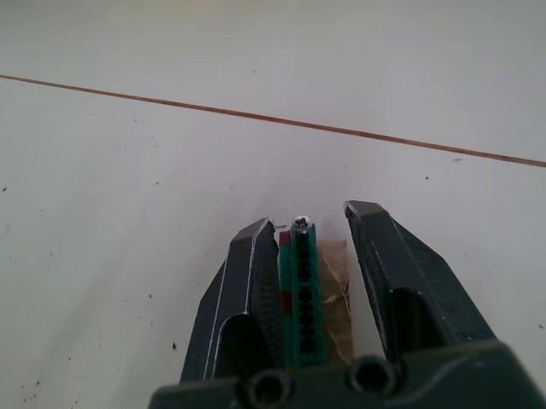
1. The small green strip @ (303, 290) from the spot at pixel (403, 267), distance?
3.9 cm
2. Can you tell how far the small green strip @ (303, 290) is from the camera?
9.9 cm
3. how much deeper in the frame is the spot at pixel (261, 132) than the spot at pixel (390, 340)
9.4 cm
